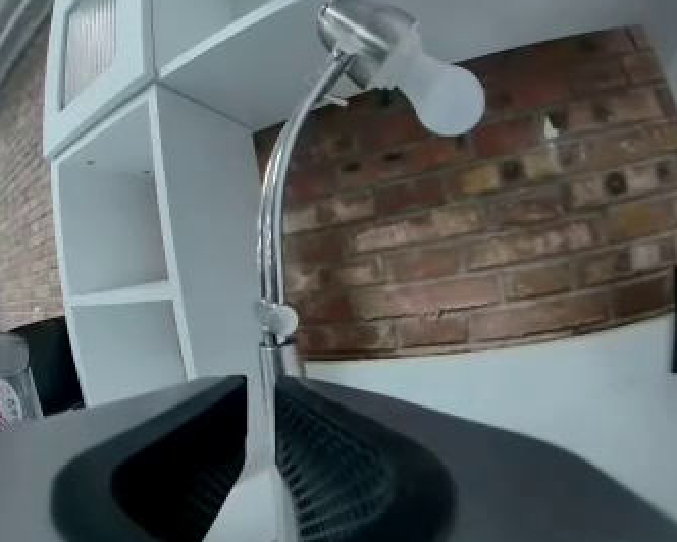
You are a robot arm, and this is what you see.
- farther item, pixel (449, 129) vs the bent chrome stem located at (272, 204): Pixel (449, 129).
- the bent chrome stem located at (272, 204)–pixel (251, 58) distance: 265 mm.
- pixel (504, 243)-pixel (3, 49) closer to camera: Pixel (504, 243).
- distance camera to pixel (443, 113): 197 mm.
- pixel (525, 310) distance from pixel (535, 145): 258 mm.
